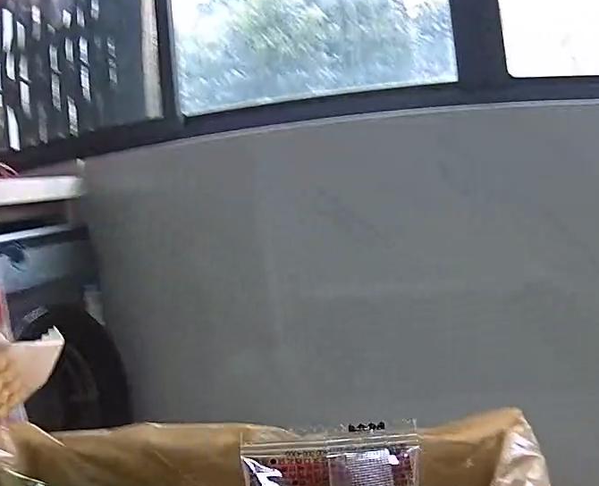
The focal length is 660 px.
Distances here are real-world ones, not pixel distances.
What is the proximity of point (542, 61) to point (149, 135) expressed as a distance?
927 mm

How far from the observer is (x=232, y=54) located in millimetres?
1578

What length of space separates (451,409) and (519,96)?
0.695m

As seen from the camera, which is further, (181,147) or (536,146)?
(181,147)

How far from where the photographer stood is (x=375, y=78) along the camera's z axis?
59.07 inches

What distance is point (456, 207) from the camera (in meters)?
1.322

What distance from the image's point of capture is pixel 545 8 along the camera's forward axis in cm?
139.1

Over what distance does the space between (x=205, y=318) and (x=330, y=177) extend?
1.362 ft

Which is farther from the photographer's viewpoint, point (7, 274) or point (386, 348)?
point (386, 348)

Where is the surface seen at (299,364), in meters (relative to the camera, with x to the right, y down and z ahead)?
(-0.001, 0.260, 1.421)

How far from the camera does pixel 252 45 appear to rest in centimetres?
156.4

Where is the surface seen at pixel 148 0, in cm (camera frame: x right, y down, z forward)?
(-39.3, -64.4, 164.3)

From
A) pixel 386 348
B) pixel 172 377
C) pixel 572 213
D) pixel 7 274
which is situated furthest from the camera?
pixel 172 377

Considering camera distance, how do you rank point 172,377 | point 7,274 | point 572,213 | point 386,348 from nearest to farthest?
point 7,274, point 572,213, point 386,348, point 172,377

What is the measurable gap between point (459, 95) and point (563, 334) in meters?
0.564

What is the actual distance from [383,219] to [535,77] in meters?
0.490

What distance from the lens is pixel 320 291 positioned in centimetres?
140.0

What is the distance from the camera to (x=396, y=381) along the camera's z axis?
1375mm

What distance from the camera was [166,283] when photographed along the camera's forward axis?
1482 millimetres

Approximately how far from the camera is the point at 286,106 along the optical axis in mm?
1514

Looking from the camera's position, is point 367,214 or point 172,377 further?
point 172,377

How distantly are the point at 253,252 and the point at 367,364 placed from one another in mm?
340

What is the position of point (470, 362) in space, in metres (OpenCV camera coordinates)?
(0.355, 0.243, 1.337)
